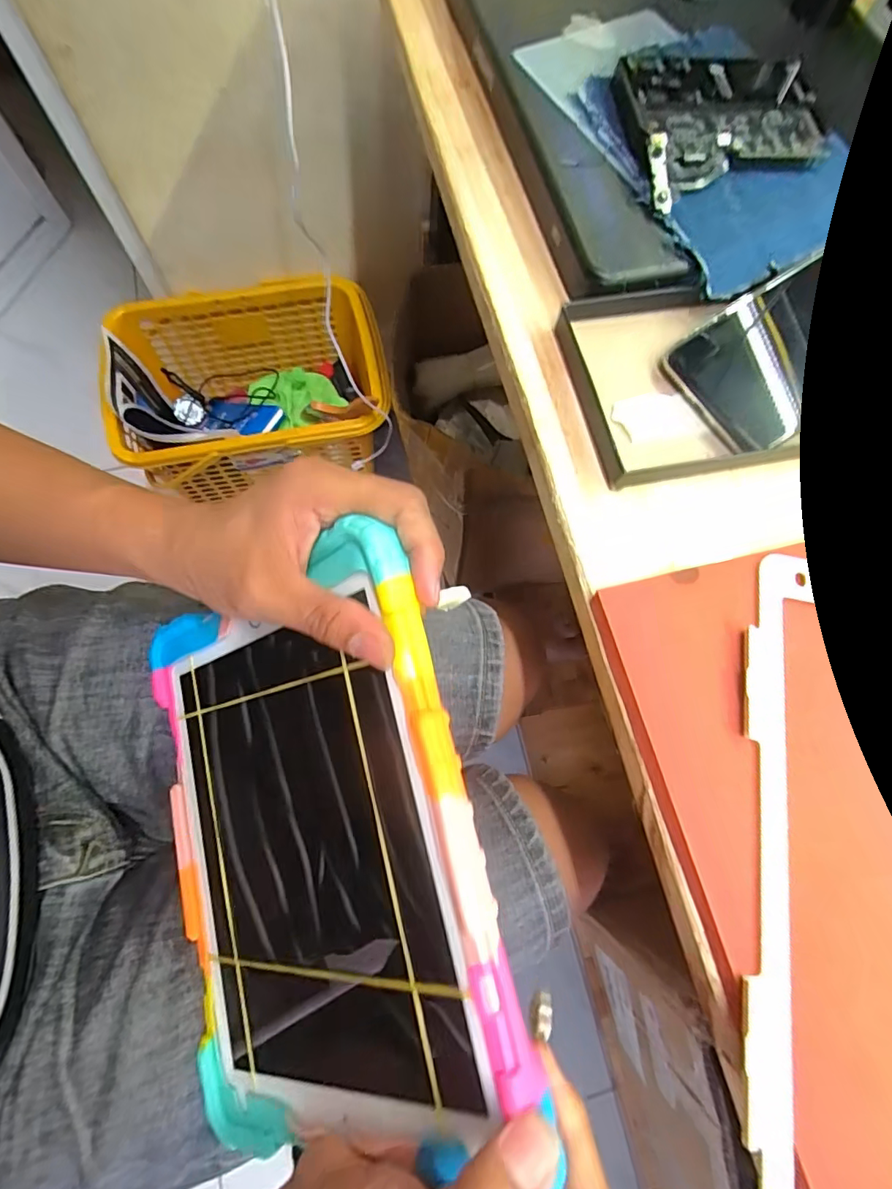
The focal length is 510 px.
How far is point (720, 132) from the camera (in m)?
0.25
